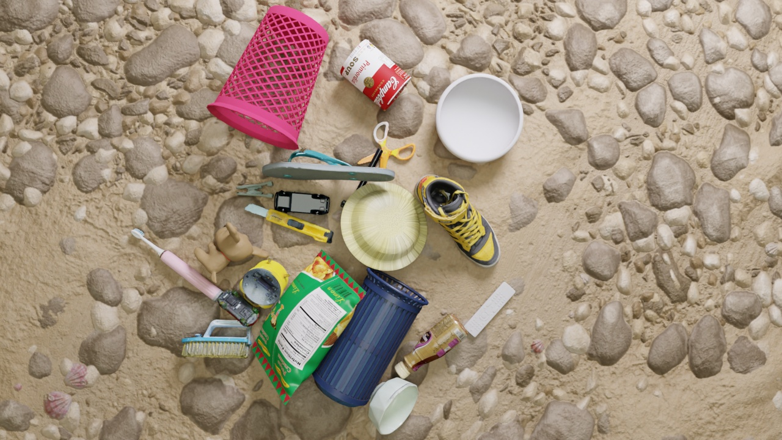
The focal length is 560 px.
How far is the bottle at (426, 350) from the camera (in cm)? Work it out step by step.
Edges: (397, 376), (460, 322)
True size parallel to the image plane ≈ 17.1 cm
Size in pixels = √((460 − 397)² + (376 − 322)²) = 83 px
Distance from the camera = focal length × true size ÷ size in pixels = 560 × 17.1 ÷ 83 = 115.4 cm
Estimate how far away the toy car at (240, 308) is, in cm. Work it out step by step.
Edges: (221, 292), (256, 321)
True size parallel to the image plane ≈ 9.2 cm
Size in pixels = √((256 − 221)² + (321 − 292)²) = 45 px
Distance from the camera = focal length × true size ÷ size in pixels = 560 × 9.2 ÷ 45 = 114.5 cm
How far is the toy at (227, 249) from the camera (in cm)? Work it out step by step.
Edges: (214, 283), (263, 250)
True size parallel to the image plane ≈ 11.9 cm
Size in pixels = √((263 − 214)² + (283 − 250)²) = 59 px
Distance from the camera = focal length × true size ÷ size in pixels = 560 × 11.9 ÷ 59 = 112.9 cm
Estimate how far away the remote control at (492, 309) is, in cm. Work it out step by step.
Edges: (510, 286), (468, 332)
True size parallel to the image plane ≈ 13.3 cm
Size in pixels = √((510 − 468)² + (332 − 286)²) = 62 px
Distance from the camera = focal length × true size ÷ size in pixels = 560 × 13.3 ÷ 62 = 120.1 cm
